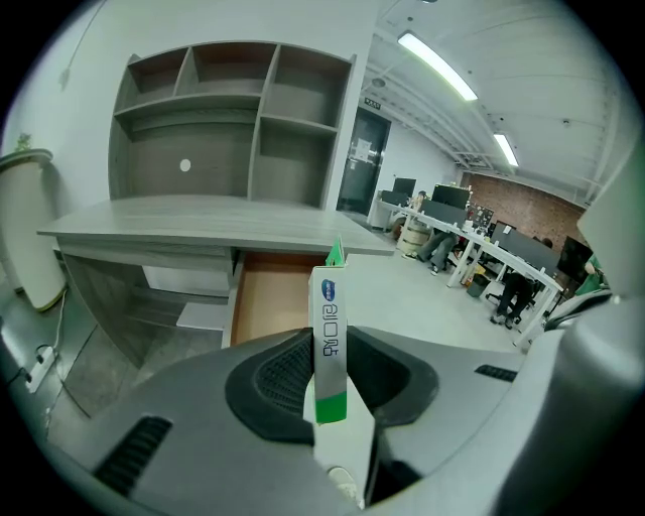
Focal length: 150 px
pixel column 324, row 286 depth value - 10.2 centimetres
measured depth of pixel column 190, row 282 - 54.7 centimetres
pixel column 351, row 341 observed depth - 9.1 centimetres
